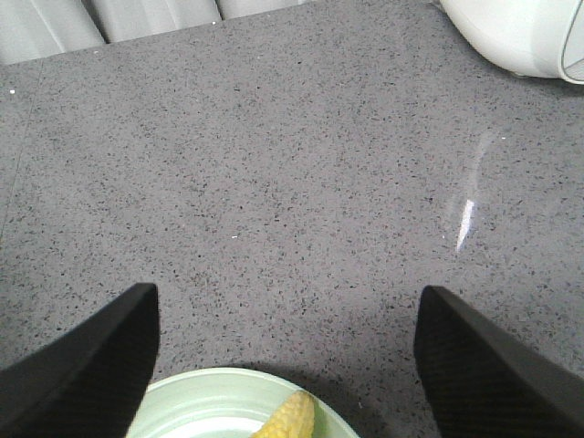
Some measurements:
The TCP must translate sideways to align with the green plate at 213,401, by 1.7 in to the left.
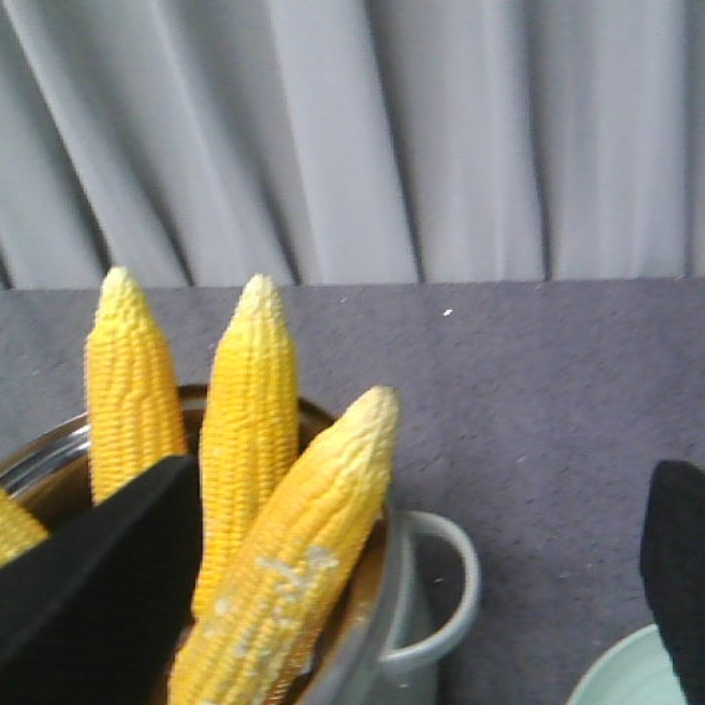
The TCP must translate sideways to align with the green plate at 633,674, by 4.1 in to the right.
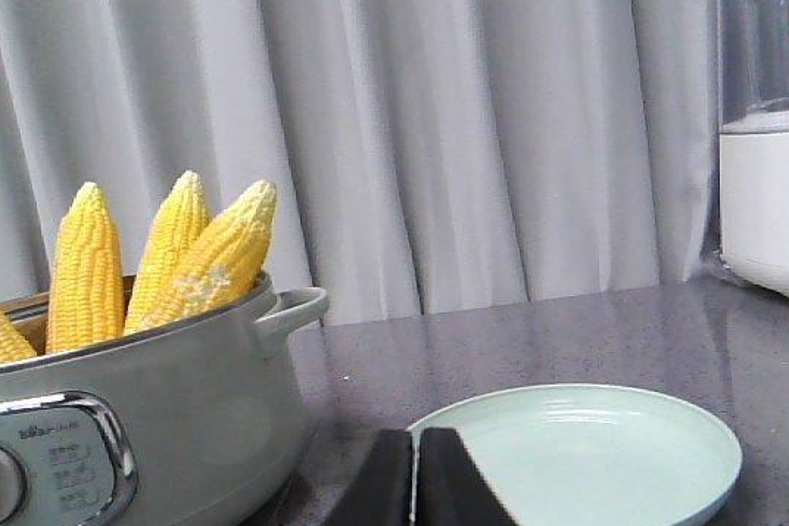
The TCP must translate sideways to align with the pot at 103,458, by 5.8 in to the left.
